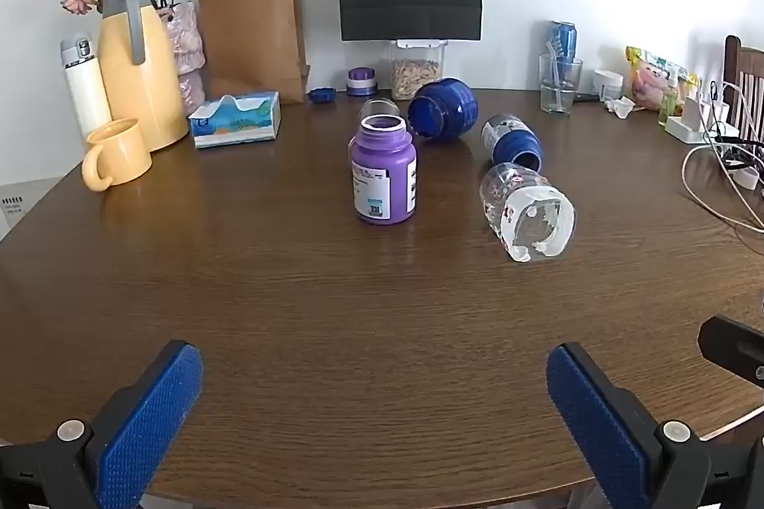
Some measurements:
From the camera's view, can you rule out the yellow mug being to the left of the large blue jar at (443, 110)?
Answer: no
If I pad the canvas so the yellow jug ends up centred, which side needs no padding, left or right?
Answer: right
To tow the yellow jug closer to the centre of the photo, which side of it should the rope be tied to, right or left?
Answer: right
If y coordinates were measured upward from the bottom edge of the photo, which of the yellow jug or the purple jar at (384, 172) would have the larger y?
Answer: the yellow jug
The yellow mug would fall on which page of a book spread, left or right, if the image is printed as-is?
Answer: left
